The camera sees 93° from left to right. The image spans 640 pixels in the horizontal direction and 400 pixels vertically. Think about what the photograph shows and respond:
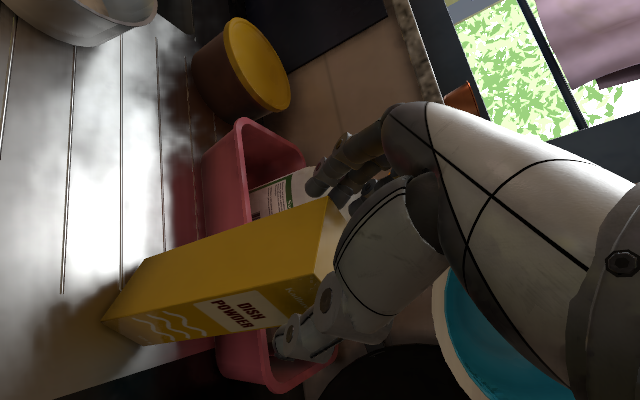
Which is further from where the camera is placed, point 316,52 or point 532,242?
point 316,52

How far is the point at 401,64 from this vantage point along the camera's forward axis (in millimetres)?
416

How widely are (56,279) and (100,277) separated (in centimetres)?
2.8

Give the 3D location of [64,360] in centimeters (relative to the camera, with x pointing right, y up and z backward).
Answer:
(-17.2, -10.8, -20.6)

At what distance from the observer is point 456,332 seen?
276 mm

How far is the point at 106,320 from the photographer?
22.6 cm

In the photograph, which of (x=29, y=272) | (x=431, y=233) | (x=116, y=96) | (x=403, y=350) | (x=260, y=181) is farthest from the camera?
(x=260, y=181)

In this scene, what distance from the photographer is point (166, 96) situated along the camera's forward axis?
0.35m

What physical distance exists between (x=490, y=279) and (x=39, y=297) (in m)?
0.27

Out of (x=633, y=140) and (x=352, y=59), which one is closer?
(x=633, y=140)

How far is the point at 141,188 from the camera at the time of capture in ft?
0.96

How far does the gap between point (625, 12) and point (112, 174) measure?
56.6 centimetres

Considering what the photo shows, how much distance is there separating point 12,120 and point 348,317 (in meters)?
0.28

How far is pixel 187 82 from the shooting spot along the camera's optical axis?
1.276 feet

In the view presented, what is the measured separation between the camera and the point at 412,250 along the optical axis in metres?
0.08

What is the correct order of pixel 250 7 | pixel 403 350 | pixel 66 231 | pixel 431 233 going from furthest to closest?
pixel 250 7
pixel 403 350
pixel 66 231
pixel 431 233

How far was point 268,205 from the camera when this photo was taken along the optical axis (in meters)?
0.36

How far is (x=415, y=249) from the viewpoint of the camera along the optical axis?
0.274 feet

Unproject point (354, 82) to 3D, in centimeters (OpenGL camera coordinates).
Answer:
(5.0, 17.1, -44.7)

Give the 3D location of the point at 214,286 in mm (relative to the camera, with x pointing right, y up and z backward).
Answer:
(-63, -52, -184)

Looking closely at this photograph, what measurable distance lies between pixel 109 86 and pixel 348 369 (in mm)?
390

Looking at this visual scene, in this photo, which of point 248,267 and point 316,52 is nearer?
point 248,267

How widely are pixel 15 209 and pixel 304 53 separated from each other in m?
0.42
